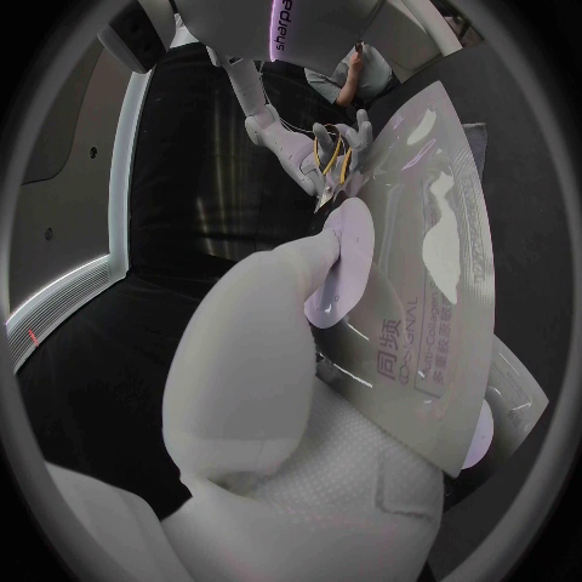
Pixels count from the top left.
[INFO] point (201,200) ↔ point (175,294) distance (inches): 25.5
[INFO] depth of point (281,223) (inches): 50.5
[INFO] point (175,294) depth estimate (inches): 44.3
